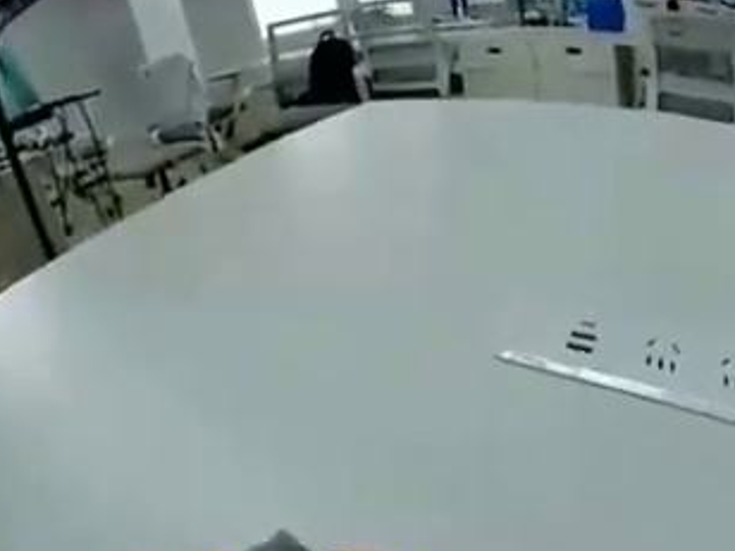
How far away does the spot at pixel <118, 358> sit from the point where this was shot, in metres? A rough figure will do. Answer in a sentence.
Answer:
The depth of the spot at pixel <118, 358> is 0.27 metres.
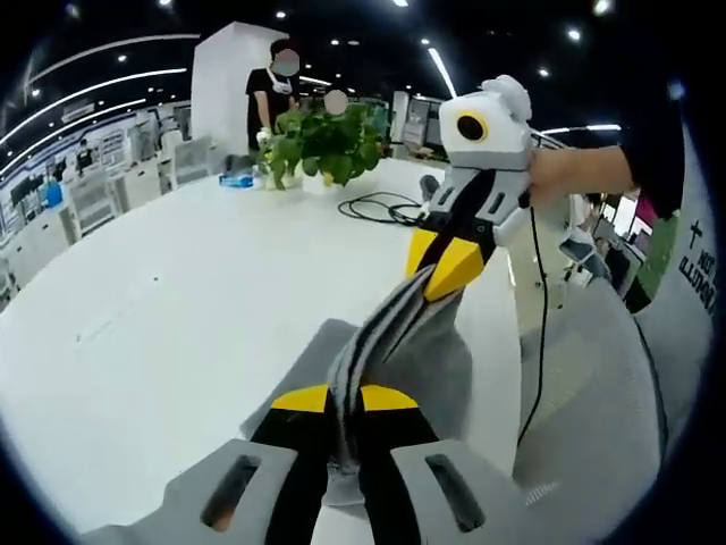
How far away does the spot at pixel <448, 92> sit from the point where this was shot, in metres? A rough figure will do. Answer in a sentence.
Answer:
The depth of the spot at pixel <448, 92> is 4.27 metres.
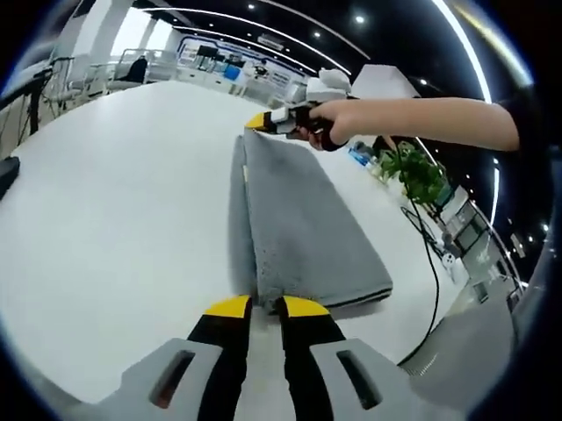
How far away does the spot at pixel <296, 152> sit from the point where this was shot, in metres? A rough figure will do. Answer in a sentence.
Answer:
The depth of the spot at pixel <296, 152> is 0.36 metres.
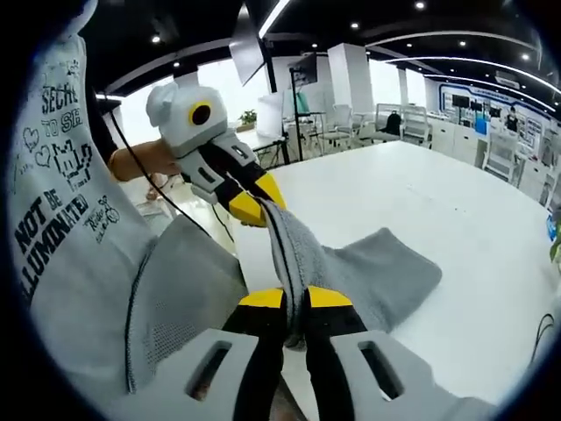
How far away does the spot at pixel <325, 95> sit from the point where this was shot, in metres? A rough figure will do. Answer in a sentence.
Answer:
The depth of the spot at pixel <325, 95> is 4.58 metres.
